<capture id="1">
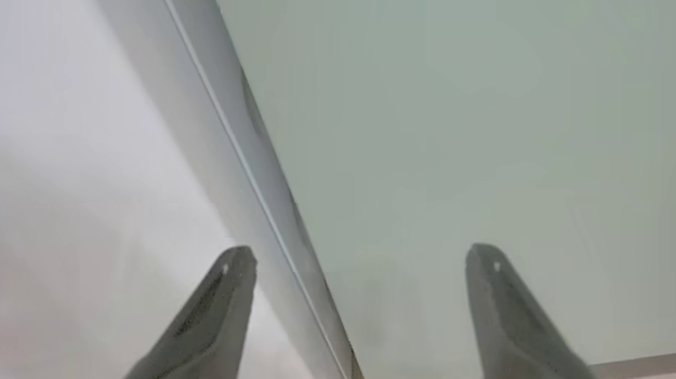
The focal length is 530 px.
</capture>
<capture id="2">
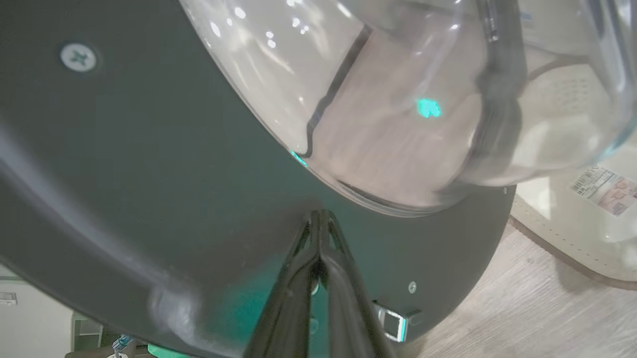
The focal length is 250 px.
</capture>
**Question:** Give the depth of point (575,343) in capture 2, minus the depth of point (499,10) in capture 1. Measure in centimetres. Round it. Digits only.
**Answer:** 18

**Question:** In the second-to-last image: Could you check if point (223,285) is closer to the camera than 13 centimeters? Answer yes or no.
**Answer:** yes

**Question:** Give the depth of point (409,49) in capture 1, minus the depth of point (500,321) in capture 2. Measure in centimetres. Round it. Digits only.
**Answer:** -26

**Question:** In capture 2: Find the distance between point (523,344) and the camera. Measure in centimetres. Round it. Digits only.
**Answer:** 43

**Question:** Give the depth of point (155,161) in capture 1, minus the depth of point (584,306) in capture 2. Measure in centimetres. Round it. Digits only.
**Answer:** -15

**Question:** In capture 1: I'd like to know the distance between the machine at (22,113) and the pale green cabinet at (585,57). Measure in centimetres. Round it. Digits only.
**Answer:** 23

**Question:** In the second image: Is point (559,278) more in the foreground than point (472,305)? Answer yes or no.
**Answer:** yes

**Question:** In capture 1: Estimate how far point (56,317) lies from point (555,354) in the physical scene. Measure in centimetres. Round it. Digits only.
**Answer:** 31

